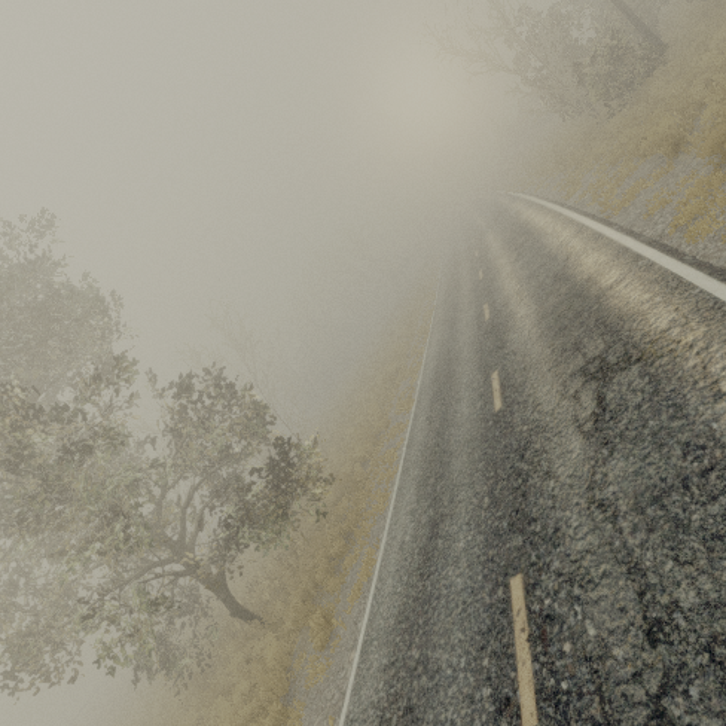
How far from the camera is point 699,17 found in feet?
55.6

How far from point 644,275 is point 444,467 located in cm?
492

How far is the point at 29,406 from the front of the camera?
831cm

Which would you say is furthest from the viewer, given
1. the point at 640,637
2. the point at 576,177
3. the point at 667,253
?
the point at 576,177

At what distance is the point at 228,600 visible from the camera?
1349 cm

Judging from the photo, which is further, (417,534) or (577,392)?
(417,534)

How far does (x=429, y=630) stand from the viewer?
6324 mm

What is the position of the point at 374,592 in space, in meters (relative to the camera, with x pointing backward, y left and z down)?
(-8.77, -0.20, 4.24)

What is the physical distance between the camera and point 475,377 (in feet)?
38.7

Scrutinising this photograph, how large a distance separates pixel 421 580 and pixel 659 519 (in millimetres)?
3954

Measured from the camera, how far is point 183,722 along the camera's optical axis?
552 inches

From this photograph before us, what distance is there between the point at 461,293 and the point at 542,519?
54.4 ft

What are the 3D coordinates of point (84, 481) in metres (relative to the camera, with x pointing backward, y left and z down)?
(-8.66, 5.22, 2.21)

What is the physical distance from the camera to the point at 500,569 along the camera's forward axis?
231 inches

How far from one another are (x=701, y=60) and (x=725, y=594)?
656 inches

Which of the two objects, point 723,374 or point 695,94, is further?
point 695,94

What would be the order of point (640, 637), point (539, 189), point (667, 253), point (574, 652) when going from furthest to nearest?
point (539, 189) → point (667, 253) → point (574, 652) → point (640, 637)

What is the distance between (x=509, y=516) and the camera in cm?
646

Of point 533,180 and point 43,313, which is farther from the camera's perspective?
point 533,180

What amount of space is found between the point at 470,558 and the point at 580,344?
4049mm

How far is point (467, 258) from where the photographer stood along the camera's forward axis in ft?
91.2

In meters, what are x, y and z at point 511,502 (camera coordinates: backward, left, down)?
(-6.68, -2.04, 1.93)

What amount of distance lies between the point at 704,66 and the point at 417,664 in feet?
52.0
